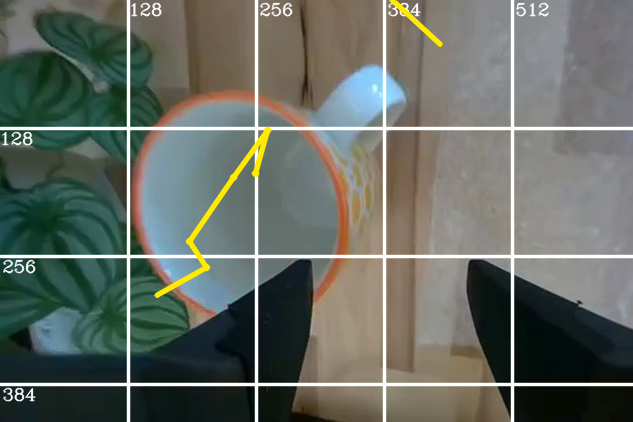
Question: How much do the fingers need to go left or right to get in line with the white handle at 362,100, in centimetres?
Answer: That's 0.9cm left.

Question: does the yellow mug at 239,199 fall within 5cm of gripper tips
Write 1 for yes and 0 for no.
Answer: 0

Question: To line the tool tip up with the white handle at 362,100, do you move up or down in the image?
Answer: Up, in the camera frame.

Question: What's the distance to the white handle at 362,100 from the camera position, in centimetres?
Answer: Around 13.4cm.

